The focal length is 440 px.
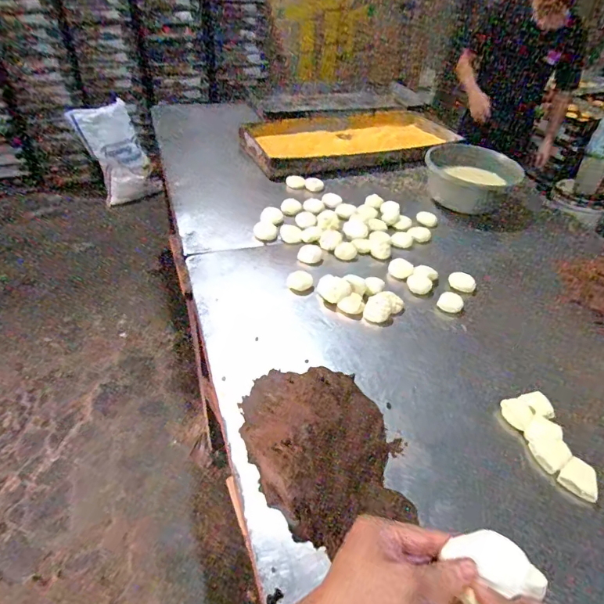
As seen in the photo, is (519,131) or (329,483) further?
(519,131)

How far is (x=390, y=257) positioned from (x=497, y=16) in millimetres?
1747

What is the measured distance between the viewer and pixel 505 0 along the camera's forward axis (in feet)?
6.994

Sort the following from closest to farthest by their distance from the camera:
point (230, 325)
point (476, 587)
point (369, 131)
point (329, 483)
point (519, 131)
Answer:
point (476, 587), point (329, 483), point (230, 325), point (369, 131), point (519, 131)

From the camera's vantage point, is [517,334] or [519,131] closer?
[517,334]

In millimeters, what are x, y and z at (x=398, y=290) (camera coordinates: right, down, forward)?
(231, -27, 1046)

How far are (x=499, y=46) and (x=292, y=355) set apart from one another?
81.71 inches

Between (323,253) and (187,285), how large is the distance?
13.59 inches

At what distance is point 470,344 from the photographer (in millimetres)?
939

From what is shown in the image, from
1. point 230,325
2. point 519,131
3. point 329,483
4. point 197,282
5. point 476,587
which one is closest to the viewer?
point 476,587

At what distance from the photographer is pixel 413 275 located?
105.9 centimetres

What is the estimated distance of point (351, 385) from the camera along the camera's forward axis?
29.59 inches

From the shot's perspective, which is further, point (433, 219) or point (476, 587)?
point (433, 219)

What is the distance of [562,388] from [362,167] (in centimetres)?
97.7

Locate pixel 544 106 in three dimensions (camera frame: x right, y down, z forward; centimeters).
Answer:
(117.2, -94.5, 211.3)

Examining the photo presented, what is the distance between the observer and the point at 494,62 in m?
2.124

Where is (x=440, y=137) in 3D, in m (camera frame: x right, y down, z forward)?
(0.571, -0.677, 1.796)

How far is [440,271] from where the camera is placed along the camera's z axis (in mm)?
1094

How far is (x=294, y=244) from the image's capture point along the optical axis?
1158 mm

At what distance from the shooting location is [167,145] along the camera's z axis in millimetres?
1615

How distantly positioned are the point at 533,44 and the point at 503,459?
2.107 metres

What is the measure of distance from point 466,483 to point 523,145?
2.005m

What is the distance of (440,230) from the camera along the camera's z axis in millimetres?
1245
